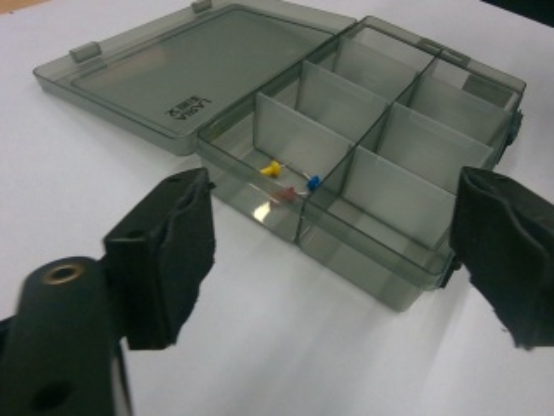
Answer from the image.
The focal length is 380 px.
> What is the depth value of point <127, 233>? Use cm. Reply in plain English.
The distance from the camera to point <127, 233> is 7.2 cm.
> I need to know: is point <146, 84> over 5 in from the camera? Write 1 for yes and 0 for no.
1
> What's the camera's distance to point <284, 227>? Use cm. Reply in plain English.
From where the picture was taken, point <284, 227> is about 19.4 cm away.
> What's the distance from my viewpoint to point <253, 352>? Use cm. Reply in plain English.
Point <253, 352> sits 16.4 cm from the camera.
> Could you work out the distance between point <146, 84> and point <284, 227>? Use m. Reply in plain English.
From point <146, 84> to point <284, 227> it is 0.152 m.
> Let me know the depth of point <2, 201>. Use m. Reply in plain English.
Relative to the camera, point <2, 201> sits at a depth of 0.202 m.
